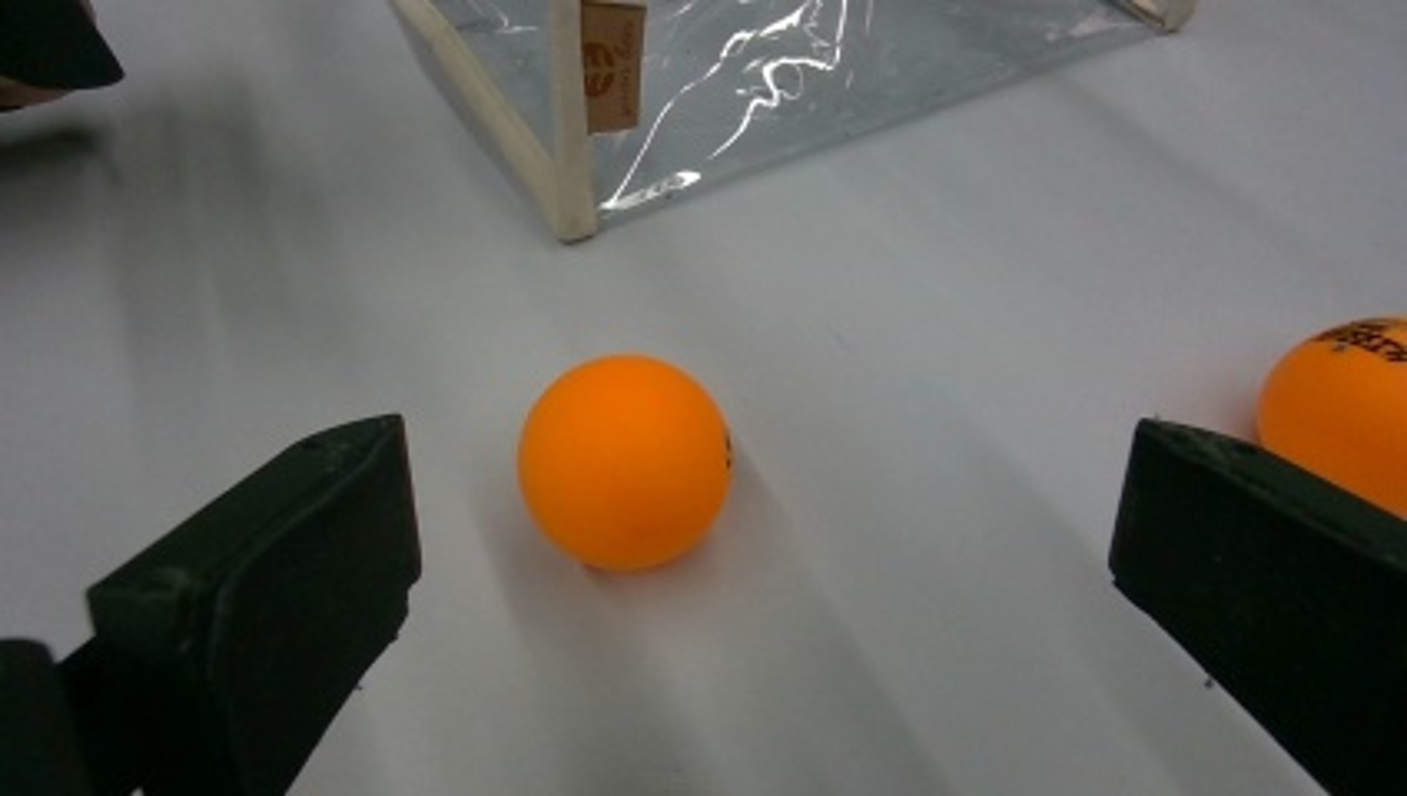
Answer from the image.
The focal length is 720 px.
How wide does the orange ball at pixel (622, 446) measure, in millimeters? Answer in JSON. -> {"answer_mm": 37}
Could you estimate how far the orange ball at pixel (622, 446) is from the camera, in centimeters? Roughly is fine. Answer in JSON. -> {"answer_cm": 12}
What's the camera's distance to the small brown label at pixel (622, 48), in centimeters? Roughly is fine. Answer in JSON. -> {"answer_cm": 18}
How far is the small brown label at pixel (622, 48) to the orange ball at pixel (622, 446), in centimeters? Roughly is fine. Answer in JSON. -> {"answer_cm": 12}
